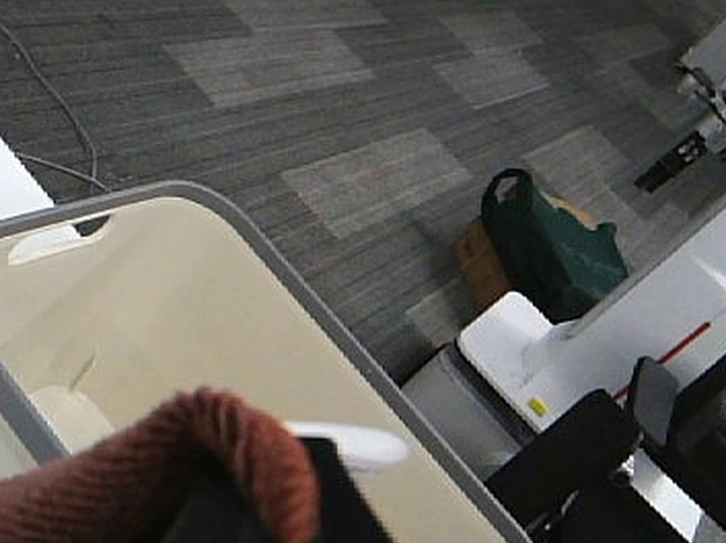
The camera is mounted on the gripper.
[request] Depth-wise, the point at [615, 70] or the point at [607, 163]: which comes first?
[reply] It looks like the point at [607, 163] is nearer.
[request] distance the point at [426, 235] and the point at [103, 184]
[m] No need to be exact.
[reply] Just about 1.1 metres.
[request] Estimate the camera's range to the point at [229, 175]. [m] No need to be exact.
[reply] I'd say 2.5 metres.
[request] Is the point at [537, 379] at less than 1 metre from the camera?
[reply] No.
[request] How far is the point at [615, 70] to the point at [607, 163], in m? No need to be exact.
[reply] Roughly 1.2 metres in a straight line.
